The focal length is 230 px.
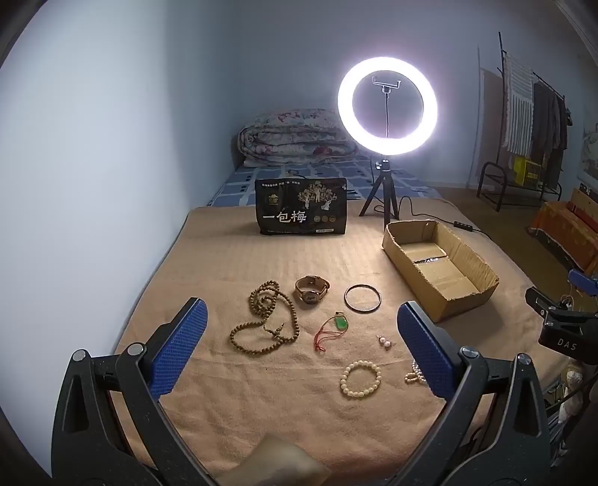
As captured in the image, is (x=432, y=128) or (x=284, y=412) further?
(x=432, y=128)

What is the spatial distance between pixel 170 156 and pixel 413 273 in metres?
0.70

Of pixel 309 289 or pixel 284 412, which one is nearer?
pixel 284 412

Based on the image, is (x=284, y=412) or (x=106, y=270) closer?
(x=284, y=412)

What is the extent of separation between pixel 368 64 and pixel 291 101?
1.23m

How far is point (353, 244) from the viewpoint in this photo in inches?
22.39

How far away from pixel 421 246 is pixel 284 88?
1486mm

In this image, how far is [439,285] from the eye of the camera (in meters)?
0.41

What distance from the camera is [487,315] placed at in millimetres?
327

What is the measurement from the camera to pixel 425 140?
0.50 meters

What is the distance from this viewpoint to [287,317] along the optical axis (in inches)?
15.14

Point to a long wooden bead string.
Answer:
(264, 322)

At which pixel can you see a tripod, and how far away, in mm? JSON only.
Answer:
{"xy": [387, 105], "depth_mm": 481}

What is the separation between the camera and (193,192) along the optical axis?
756 millimetres

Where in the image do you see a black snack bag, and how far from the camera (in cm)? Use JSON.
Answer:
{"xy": [301, 208], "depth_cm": 59.5}

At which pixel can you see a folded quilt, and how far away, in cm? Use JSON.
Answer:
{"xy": [295, 138], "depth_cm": 125.0}

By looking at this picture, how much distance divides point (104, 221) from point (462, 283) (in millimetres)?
746

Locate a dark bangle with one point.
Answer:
(363, 298)

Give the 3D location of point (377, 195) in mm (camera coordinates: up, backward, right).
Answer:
(161, -876, 311)

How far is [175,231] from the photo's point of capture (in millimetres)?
625

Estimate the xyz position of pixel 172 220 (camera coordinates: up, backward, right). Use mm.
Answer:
(45, -607, -377)

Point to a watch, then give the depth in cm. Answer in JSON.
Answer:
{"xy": [311, 290], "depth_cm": 43.9}

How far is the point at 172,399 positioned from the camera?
234 millimetres
